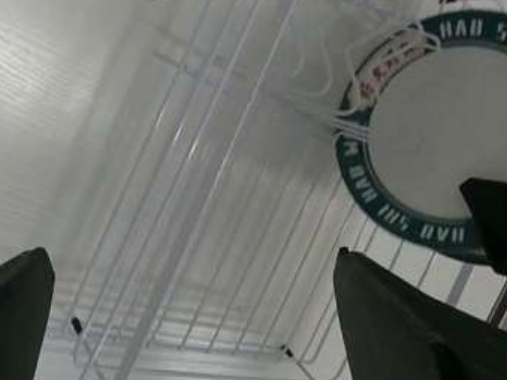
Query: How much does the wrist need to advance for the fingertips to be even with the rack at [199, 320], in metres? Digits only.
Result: 0.145
